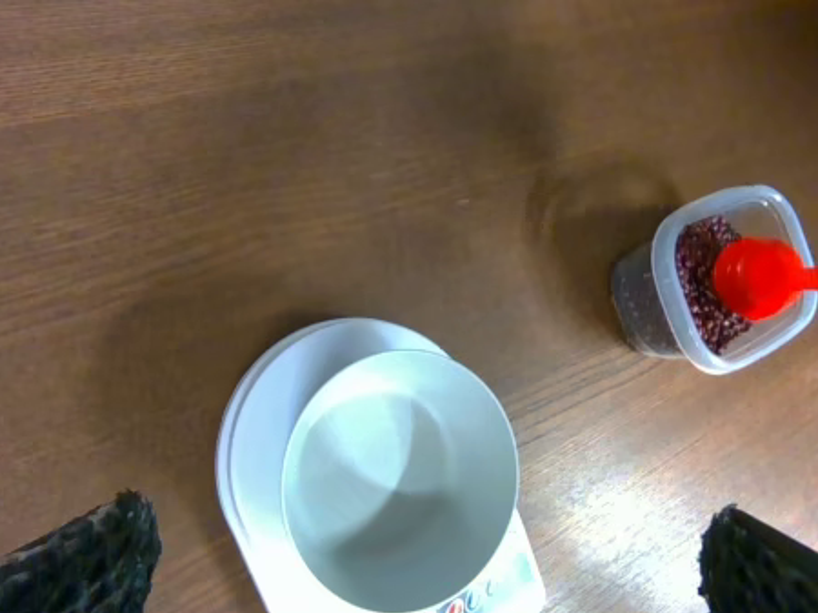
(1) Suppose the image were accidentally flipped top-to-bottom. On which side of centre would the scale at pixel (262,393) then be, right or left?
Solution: Left.
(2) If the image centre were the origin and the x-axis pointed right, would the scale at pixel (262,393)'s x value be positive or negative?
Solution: Negative.
